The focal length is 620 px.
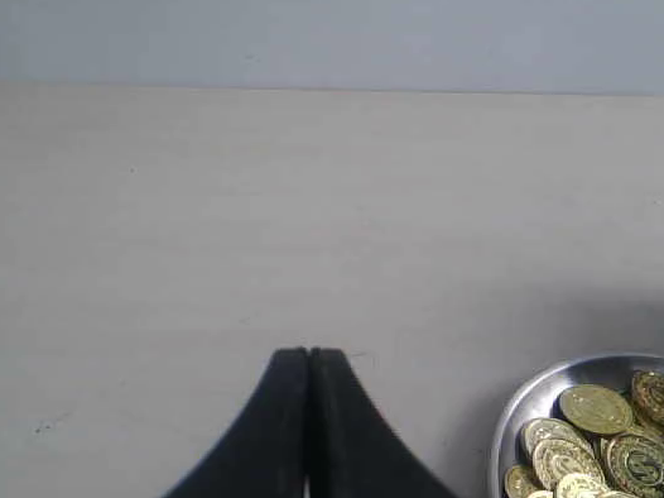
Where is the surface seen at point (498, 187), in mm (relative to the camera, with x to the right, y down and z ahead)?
(144, -54, 547)

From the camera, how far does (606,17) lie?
0.682 meters

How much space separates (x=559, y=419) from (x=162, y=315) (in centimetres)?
23.9

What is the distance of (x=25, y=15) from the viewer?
0.611 m

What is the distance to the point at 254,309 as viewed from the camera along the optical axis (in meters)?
0.404

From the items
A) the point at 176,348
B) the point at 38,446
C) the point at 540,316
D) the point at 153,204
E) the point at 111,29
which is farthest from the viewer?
the point at 111,29

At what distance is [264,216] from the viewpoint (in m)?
0.490

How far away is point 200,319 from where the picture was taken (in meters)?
0.394

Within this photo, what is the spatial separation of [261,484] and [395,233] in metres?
0.415

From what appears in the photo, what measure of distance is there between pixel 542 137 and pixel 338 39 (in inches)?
9.21

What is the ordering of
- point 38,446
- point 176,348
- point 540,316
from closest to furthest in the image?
point 38,446, point 176,348, point 540,316

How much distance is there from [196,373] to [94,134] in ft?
1.064

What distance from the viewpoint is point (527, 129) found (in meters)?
0.642

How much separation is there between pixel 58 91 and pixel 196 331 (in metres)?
0.407

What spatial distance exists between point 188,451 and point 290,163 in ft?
0.996

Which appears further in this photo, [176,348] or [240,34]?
[240,34]

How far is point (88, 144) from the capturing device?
567 mm

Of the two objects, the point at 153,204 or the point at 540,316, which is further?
the point at 153,204

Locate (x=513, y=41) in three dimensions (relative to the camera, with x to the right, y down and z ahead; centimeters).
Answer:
(19.9, -22.9, 68.9)

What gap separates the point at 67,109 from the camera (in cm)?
62.4

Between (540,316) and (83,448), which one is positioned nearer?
(83,448)

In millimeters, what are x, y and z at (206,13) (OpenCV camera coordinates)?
(-129, -241, 628)

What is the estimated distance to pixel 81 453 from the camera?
0.315 metres
